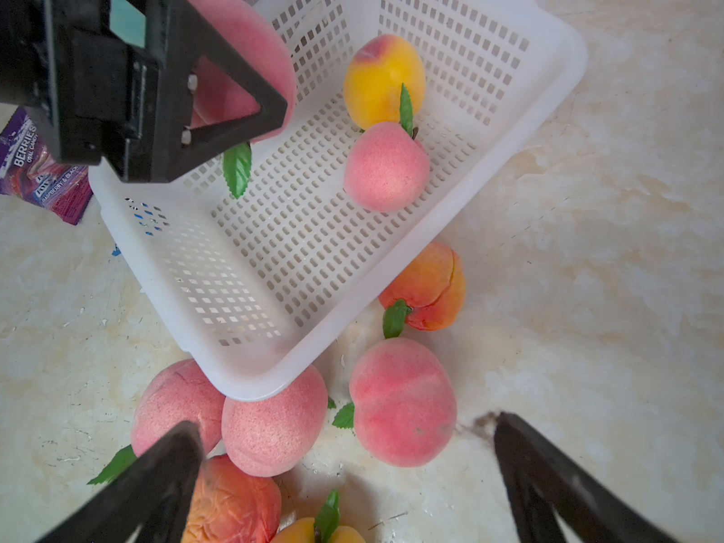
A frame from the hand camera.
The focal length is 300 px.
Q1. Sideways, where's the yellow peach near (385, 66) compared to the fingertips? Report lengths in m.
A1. 0.033 m right or so.

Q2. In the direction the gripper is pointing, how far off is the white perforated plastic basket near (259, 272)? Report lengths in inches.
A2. I'd say 8.6 in.

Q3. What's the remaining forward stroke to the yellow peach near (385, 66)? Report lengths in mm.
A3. 264 mm in the pointing direction.

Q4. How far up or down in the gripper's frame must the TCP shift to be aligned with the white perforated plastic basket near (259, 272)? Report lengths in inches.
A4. The gripper should go 2.5 in down.

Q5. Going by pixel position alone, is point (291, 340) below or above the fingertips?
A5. In the image, point (291, 340) is above the fingertips.

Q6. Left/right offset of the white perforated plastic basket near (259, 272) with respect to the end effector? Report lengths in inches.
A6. Roughly 3.8 in left.

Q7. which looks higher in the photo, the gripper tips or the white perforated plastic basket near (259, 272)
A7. In the photo, the white perforated plastic basket near (259, 272) appears higher than the gripper tips.

